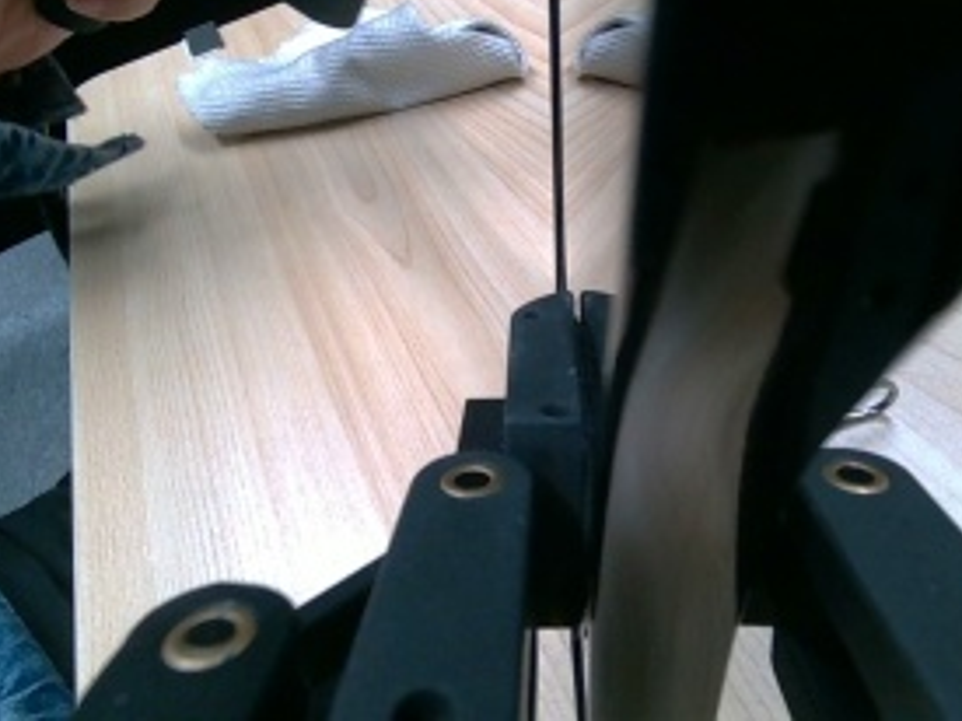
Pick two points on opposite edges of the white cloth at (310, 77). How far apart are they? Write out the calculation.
Physical span: about 15.8 cm
Endpoints: (187, 106), (508, 32)
Span in pixels = sqrt((508 - 187)^2 + (106 - 32)^2) = 329 px
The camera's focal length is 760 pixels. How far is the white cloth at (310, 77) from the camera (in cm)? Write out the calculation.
Depth = focal length * physical span / span in pixels = 760 * 15.8 / 329 = 36.5 cm
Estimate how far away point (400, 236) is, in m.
0.29
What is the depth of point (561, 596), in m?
0.08
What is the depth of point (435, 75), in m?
0.35
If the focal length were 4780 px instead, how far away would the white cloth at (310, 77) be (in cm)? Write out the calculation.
Depth = focal length * physical span / span in pixels = 4780 * 15.8 / 329 = 229.6 cm
